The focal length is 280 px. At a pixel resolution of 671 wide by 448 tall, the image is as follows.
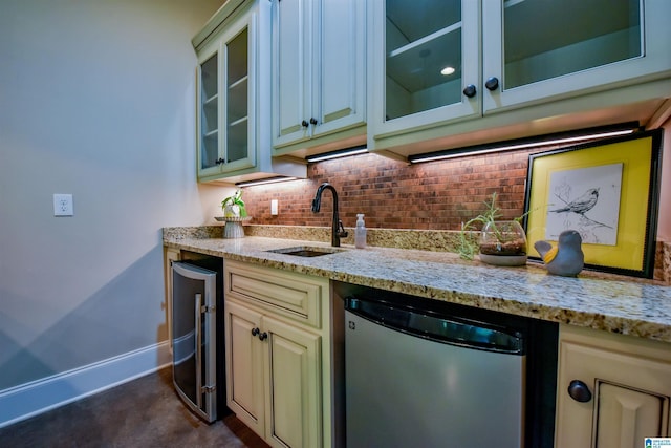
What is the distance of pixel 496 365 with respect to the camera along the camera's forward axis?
64 centimetres

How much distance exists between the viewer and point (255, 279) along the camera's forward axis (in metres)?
1.21

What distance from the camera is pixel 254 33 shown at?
65.7 inches

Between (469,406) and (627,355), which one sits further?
(469,406)

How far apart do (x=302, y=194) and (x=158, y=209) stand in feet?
3.46

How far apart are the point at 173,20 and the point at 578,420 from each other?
2.92 meters

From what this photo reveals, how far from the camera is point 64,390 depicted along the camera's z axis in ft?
5.33

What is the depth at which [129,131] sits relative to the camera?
1.87 meters

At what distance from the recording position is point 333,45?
134cm

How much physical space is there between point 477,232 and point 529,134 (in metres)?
0.43

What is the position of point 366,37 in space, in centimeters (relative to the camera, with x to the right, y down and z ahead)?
(14, -83, 124)

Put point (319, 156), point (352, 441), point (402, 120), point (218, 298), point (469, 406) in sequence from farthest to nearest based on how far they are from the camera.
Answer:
point (319, 156) → point (218, 298) → point (402, 120) → point (352, 441) → point (469, 406)

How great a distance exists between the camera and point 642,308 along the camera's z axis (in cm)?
53

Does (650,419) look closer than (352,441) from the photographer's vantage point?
Yes

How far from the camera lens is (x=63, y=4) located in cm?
162

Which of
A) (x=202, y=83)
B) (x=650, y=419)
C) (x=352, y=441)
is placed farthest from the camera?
(x=202, y=83)

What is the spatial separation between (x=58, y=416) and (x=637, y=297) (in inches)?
99.5

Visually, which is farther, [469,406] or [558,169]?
[558,169]

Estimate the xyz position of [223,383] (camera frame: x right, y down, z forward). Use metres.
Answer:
(-0.59, 0.85, 1.47)

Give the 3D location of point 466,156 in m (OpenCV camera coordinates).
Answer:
(0.61, -0.31, 1.29)

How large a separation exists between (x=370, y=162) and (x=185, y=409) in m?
1.75

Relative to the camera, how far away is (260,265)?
3.90 feet

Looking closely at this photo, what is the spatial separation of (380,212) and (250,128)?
0.94 meters
